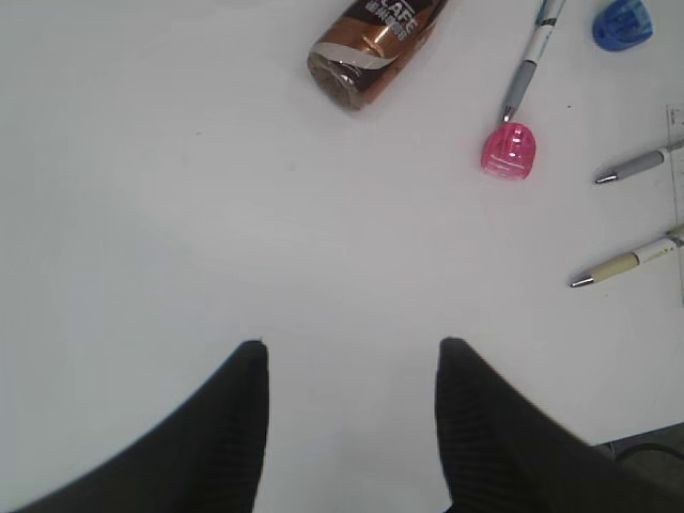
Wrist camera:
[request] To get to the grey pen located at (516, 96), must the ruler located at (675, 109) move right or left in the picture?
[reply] left
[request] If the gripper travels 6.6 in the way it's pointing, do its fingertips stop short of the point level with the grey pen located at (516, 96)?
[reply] Yes.
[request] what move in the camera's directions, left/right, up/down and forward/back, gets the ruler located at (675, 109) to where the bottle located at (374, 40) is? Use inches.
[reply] left: 9.7, up: 1.2, back: 2.7
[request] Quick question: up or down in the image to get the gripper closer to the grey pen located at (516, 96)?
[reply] up
